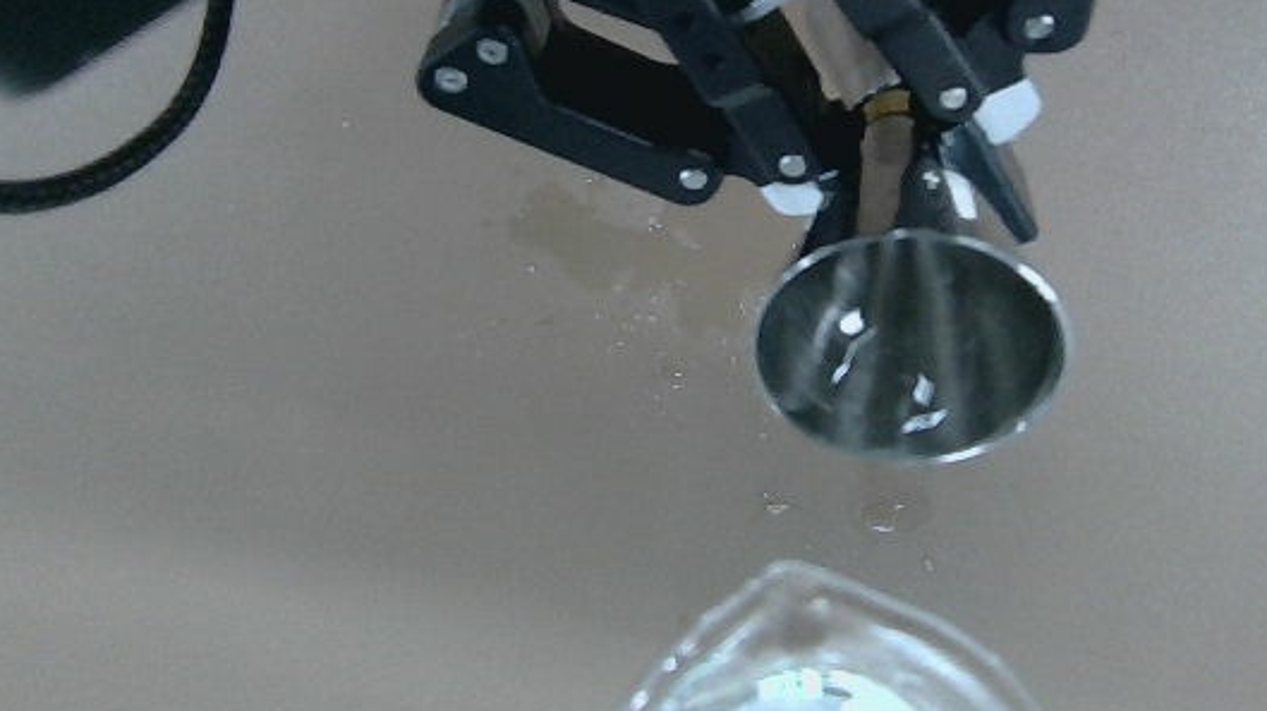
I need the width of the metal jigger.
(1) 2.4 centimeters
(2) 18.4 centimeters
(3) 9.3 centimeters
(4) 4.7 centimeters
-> (4)
